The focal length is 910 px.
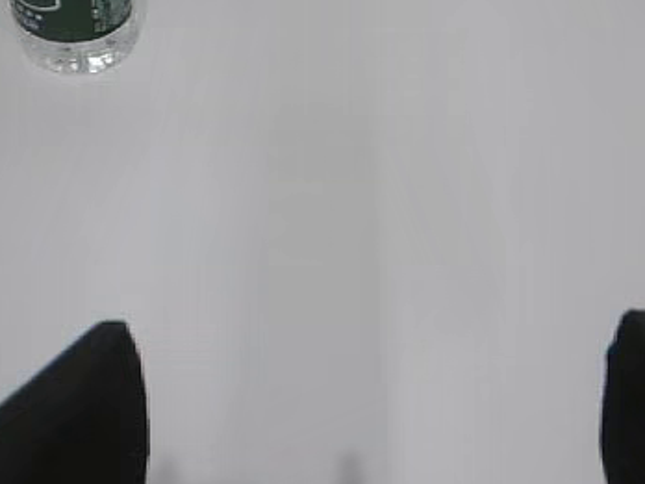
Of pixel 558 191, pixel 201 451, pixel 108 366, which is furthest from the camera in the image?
pixel 558 191

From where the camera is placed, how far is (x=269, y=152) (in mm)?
439

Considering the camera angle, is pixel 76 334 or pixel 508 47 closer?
pixel 76 334

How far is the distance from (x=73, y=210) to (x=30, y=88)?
3.07 inches

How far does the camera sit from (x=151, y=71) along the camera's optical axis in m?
0.463

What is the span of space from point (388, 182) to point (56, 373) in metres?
0.338

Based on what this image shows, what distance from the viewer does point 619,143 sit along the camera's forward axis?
458mm

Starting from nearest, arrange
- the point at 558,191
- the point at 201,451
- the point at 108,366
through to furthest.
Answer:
the point at 108,366
the point at 201,451
the point at 558,191

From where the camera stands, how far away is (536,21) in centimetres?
50.6

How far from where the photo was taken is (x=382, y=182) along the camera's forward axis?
43.3 cm

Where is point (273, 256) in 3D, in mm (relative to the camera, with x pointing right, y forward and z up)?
(-22, 406, -6)

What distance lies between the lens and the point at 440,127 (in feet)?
1.494

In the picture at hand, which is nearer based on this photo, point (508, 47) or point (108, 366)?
point (108, 366)

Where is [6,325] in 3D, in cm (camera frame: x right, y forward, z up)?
(-12.6, 38.0, -3.3)

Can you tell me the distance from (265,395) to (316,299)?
0.160ft

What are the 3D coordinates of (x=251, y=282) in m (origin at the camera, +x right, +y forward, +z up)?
(-0.031, 0.398, -0.018)

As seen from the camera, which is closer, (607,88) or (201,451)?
(201,451)

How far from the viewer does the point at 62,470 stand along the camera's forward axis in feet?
0.312

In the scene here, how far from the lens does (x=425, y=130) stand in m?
0.453

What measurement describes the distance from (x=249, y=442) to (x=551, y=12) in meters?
0.304

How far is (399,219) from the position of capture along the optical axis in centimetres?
42.1

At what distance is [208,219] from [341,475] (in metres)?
0.131

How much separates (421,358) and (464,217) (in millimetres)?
78
